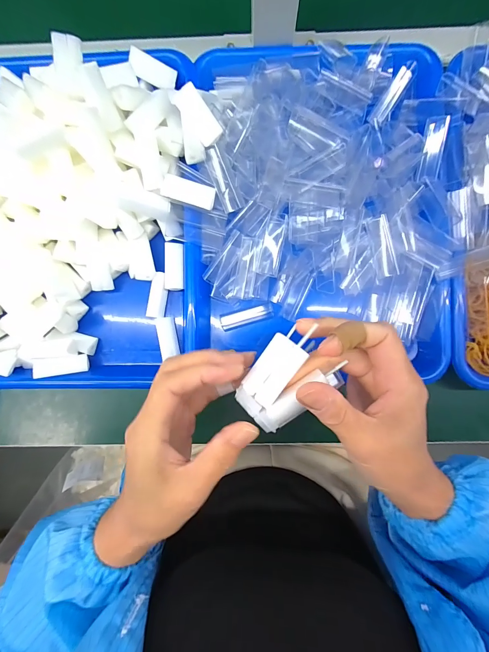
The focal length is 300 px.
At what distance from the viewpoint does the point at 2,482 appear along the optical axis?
105.8 centimetres

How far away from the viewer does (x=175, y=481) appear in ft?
0.625

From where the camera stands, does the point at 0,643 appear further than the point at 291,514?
No

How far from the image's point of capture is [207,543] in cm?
25.7

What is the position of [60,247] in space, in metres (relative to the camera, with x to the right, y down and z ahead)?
(-0.174, -0.074, 0.283)

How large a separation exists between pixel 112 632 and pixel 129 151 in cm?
34.2

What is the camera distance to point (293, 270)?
0.993 feet

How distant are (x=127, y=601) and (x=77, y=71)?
37.1 cm

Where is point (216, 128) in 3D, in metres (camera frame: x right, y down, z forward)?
(-0.025, -0.173, 0.262)

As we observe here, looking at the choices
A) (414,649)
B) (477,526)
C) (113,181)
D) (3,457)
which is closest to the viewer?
(414,649)

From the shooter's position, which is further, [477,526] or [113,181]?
[113,181]

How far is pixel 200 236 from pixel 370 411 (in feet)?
0.691

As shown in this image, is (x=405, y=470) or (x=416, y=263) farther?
(x=416, y=263)

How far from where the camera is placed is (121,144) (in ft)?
0.862

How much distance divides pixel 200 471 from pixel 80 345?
0.184 meters

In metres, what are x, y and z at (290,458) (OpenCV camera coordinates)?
(0.059, 0.170, 0.385)

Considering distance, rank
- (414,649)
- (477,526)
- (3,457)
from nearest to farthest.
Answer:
(414,649) < (477,526) < (3,457)

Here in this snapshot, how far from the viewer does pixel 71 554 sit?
0.212 meters

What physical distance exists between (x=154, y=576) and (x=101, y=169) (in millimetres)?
322

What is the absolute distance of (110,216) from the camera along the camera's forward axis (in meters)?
0.274

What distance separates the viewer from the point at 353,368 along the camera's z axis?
20.6 centimetres

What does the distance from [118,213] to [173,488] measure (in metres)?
0.232

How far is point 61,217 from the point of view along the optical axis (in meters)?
0.275
